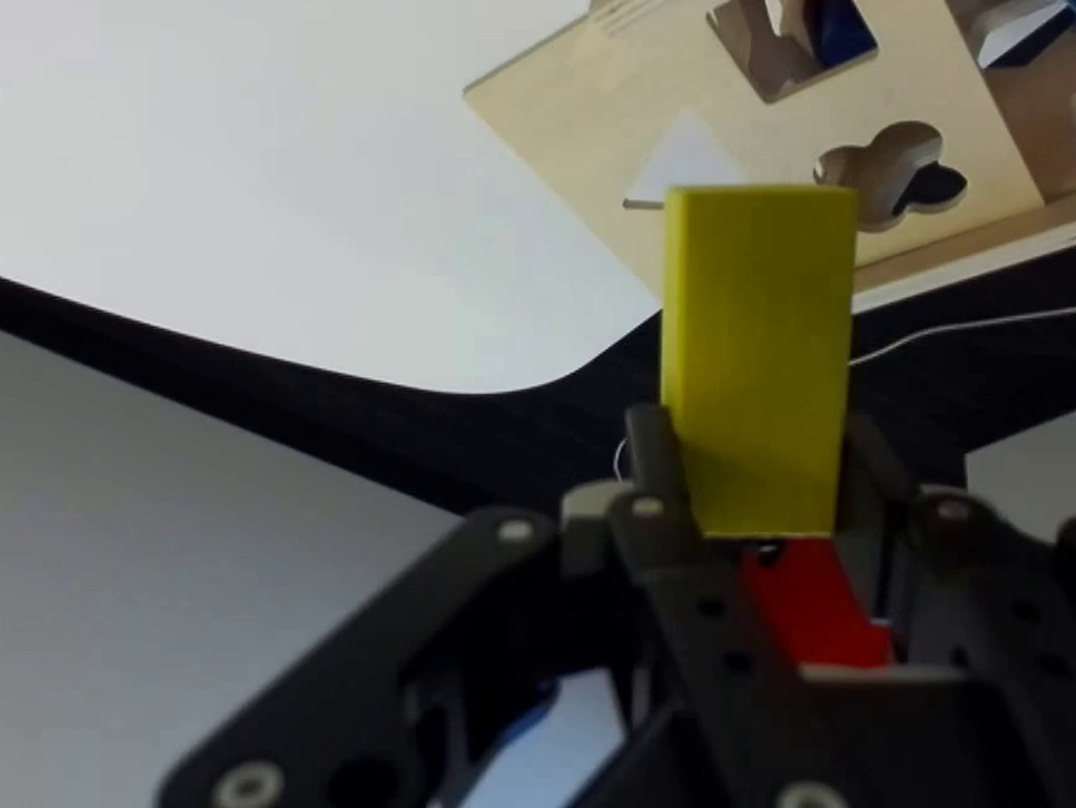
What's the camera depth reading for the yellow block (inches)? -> 6.1
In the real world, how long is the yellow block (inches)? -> 2.4
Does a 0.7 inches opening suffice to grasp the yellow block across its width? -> No
